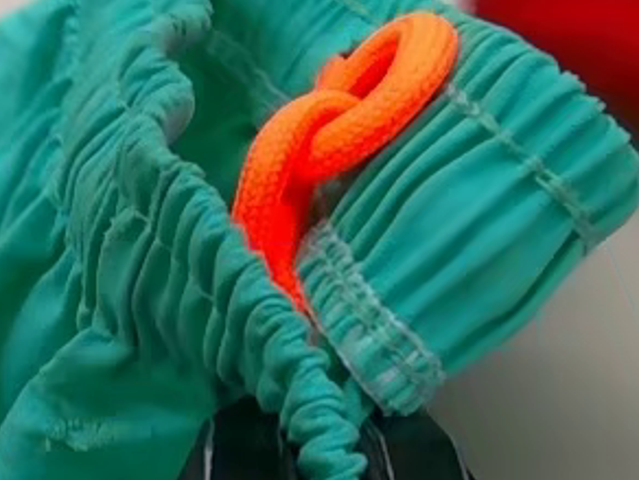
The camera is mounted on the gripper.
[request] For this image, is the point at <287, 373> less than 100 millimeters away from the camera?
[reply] yes
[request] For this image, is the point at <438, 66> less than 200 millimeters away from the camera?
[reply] yes
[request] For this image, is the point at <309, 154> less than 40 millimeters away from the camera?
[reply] no
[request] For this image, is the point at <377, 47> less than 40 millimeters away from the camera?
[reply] no
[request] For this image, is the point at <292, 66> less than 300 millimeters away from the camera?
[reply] yes
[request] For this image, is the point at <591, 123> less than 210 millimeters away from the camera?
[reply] yes
